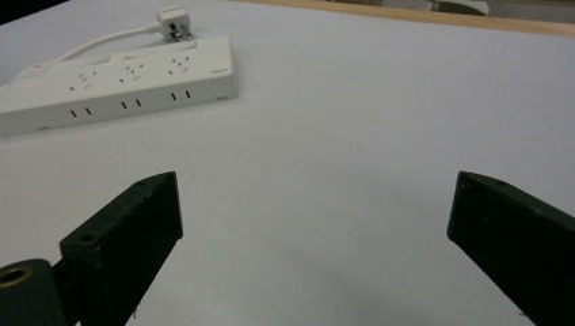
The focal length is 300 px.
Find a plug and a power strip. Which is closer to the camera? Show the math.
Plug: pixel (172, 16), depth ≈ 34.9 cm
Power strip: pixel (110, 86), depth ≈ 25.7 cm
Comparison: 25.7 < 34.9
Answer: power strip
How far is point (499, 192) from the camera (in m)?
0.076
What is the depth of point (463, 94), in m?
0.245
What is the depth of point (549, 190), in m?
0.173
